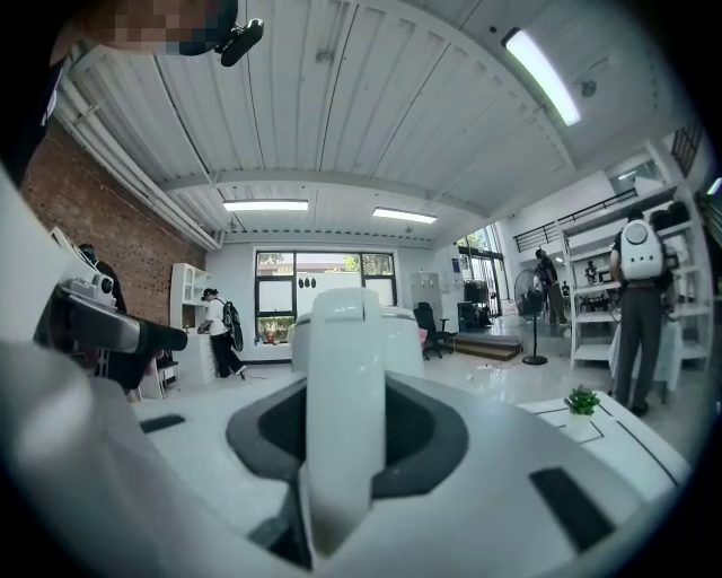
**How much distance separates the camera from point (281, 238)?**
Maybe 3.60 m.

**How far off is point (209, 339) from whoever took this picture?**
The camera is 2.27 m from point (209, 339).

**Along the viewing direction, how far away is point (420, 264)?**
I'd estimate 4.41 m.

**how far is point (491, 255) from point (375, 195) in real life**
Best guess: 4.83 m.

**From the camera, how far is point (325, 206)?**
I'd say 2.80 m.

**How big is the depth gap between point (491, 255) and point (375, 195)?**
I'd say 2.17 m.

**how far point (209, 339) from point (281, 238)**
I'd say 2.49 m.

